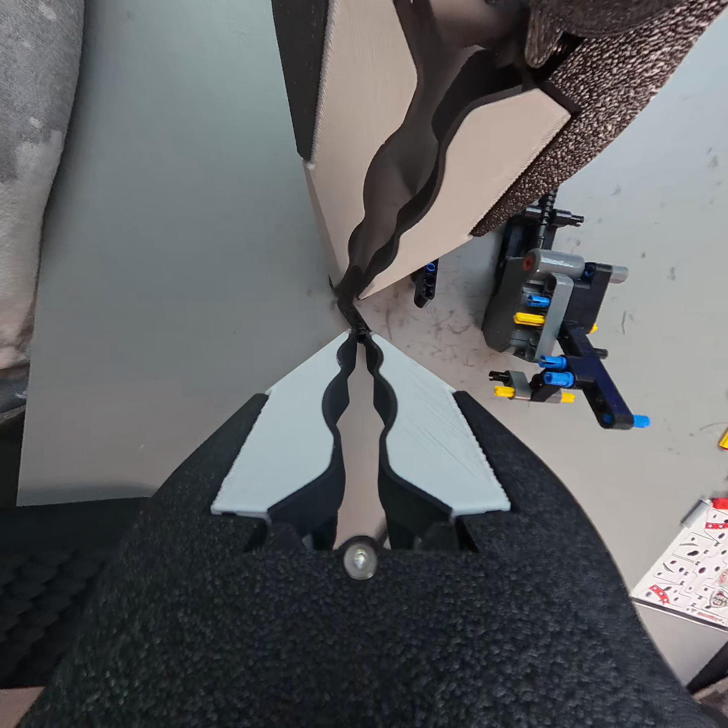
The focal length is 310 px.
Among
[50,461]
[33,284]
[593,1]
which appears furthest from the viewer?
[50,461]

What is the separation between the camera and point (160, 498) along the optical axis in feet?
0.21

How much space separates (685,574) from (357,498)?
0.941ft

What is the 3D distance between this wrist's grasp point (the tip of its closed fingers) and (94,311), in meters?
0.14

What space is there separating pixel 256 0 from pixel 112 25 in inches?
2.31

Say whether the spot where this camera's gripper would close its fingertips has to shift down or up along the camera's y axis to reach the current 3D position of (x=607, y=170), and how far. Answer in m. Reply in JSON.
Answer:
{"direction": "up", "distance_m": 0.085}

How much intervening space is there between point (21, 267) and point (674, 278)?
336 millimetres

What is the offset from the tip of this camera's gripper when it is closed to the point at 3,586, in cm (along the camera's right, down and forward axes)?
(-20.1, 13.9, 1.8)

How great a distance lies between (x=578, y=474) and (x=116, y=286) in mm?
302

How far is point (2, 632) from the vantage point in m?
0.18

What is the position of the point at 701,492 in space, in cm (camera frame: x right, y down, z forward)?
(25.1, 9.5, 22.7)

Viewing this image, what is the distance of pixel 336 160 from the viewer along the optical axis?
0.10 m

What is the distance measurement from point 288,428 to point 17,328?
0.18 m

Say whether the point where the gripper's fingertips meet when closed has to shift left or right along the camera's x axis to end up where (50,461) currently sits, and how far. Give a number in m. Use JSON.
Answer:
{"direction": "left", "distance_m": 0.179}

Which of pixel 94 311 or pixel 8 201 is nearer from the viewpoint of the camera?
pixel 8 201

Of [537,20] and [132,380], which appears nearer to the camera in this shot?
[537,20]

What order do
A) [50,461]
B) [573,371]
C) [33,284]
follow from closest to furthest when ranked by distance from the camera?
[573,371] → [33,284] → [50,461]

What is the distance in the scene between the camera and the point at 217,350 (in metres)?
0.17

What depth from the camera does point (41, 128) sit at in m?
0.12

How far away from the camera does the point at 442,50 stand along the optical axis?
13.6cm

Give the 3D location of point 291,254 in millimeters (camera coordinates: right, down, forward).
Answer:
(-37, -55, 155)

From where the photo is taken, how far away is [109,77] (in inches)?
5.04

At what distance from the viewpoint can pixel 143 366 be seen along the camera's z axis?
0.16m

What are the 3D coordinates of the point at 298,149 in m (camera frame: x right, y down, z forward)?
(-0.020, -0.067, 0.095)

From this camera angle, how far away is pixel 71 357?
159 millimetres

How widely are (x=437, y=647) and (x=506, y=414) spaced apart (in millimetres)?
171

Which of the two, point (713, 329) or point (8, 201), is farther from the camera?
point (713, 329)
